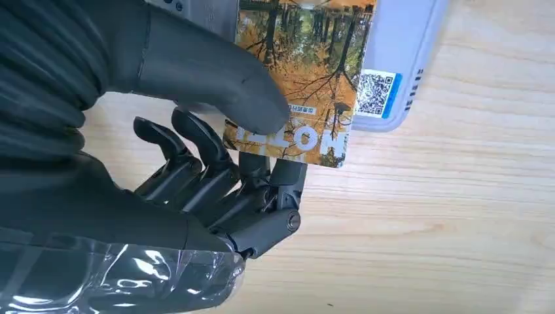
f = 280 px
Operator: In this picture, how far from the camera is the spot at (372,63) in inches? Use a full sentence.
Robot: Judging by eye, the spot at (372,63) is 5.0 inches from the camera.
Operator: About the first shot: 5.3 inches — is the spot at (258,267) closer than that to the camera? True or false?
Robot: False.
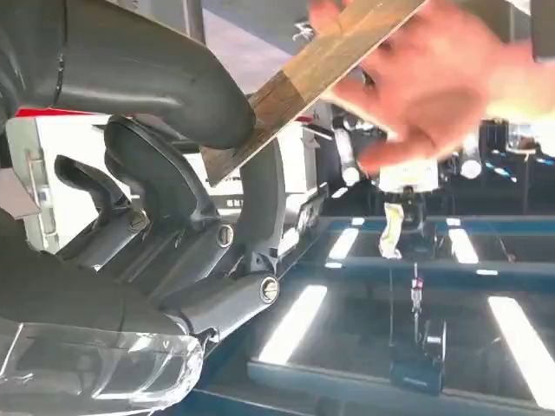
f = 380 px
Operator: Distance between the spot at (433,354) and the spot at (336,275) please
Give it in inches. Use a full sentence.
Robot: The straight-line distance between the spot at (433,354) and the spot at (336,275) is 113.1 inches.
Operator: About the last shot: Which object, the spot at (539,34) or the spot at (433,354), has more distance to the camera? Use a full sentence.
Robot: Checking the spot at (539,34) against the spot at (433,354), the farther from the camera turns out to be the spot at (433,354).
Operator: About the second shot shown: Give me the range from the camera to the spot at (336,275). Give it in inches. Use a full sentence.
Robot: Looking through the camera, the spot at (336,275) is about 195.8 inches away.
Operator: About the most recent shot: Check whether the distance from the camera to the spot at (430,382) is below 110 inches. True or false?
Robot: True.
